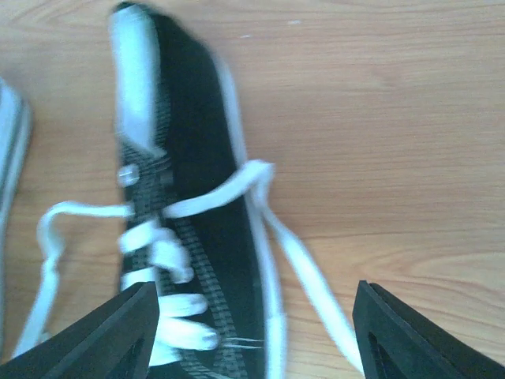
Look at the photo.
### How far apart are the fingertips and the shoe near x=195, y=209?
0.087 m from the fingertips.

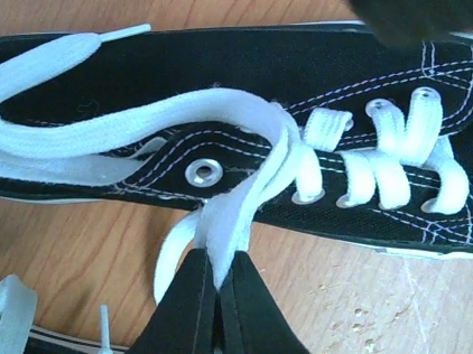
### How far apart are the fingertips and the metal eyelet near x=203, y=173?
0.034 m from the fingertips.

